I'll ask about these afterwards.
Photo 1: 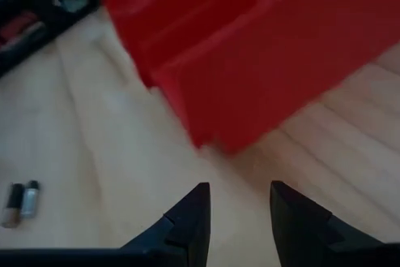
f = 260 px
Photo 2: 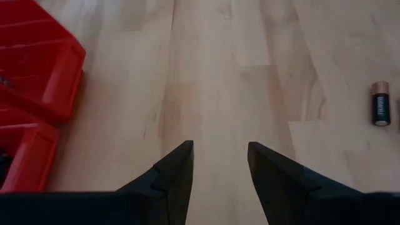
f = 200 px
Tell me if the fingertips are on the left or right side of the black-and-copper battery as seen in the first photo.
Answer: Right.
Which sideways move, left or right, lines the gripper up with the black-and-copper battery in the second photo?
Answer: Right.
